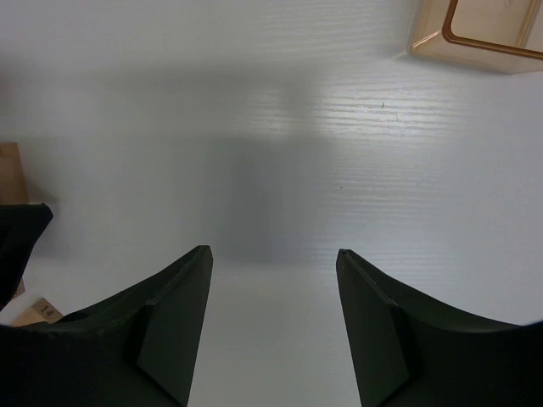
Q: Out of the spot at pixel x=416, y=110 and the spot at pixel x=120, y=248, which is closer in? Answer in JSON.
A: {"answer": "spot at pixel x=416, y=110"}
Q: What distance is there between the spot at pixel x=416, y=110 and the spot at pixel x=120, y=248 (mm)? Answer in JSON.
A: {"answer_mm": 246}
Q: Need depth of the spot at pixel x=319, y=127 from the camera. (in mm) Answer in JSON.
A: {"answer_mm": 232}
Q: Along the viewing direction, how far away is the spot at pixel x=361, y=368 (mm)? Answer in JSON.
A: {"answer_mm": 103}
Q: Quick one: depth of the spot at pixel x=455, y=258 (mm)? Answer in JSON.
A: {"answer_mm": 253}
